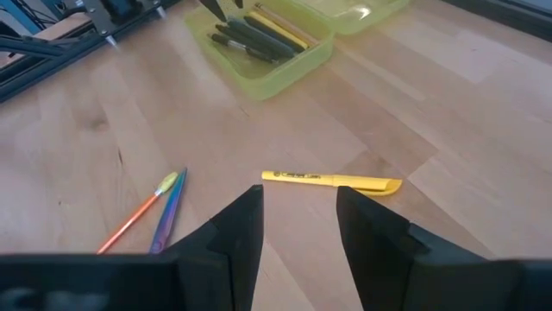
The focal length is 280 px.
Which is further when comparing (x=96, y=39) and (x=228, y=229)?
(x=96, y=39)

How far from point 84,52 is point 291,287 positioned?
0.544 metres

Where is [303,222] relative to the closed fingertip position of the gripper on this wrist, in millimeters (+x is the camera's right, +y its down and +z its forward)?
(16, 46, 159)

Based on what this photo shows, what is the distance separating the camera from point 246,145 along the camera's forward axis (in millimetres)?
330

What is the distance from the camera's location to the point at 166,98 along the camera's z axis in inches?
15.91

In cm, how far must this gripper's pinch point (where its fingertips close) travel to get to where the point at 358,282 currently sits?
3.5

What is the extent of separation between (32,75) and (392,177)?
606mm

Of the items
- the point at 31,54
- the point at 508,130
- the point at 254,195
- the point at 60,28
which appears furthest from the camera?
the point at 60,28

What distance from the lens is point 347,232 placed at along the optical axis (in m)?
0.093

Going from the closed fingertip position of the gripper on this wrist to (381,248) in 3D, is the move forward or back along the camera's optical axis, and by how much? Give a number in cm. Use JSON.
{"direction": "back", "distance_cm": 4.0}

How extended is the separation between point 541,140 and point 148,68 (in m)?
0.510

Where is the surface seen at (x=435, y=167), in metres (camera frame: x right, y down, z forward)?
(0.155, 0.012, 0.270)

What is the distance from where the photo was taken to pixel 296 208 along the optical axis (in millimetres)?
277

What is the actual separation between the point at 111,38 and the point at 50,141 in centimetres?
21.8

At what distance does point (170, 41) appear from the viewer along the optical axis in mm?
480

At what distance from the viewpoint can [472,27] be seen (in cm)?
35.2

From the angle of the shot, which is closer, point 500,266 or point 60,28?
point 500,266

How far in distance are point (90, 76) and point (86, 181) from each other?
0.730 feet

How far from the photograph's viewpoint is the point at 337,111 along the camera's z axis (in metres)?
0.328

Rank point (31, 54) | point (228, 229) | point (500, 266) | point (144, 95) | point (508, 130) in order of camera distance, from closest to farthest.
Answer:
1. point (500, 266)
2. point (228, 229)
3. point (508, 130)
4. point (144, 95)
5. point (31, 54)

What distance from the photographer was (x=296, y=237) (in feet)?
0.862

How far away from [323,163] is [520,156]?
18.1 cm

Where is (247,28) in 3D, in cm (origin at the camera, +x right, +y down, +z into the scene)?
(-4.4, -19.5, 43.5)

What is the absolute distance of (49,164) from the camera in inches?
15.12

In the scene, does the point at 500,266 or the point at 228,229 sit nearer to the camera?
the point at 500,266

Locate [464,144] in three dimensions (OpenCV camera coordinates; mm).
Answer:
(187, -10, 275)

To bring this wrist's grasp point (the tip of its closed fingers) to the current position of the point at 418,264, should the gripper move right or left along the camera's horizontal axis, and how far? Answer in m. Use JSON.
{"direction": "right", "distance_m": 0.018}
